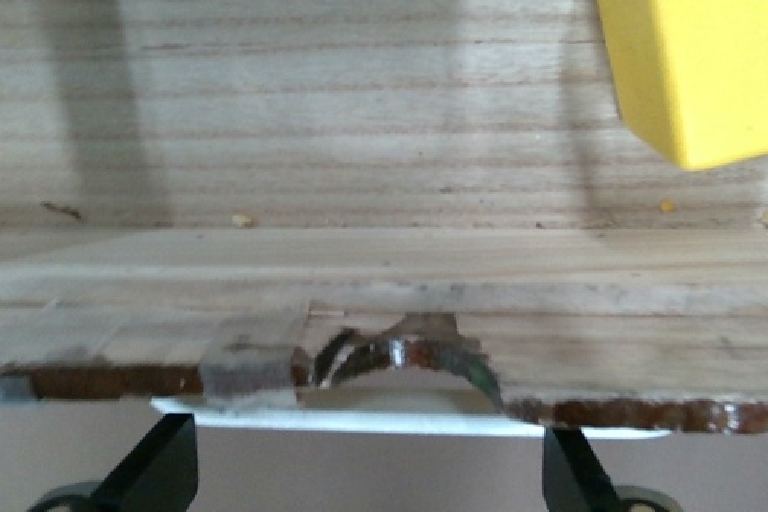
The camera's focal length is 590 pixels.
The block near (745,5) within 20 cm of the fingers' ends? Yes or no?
yes
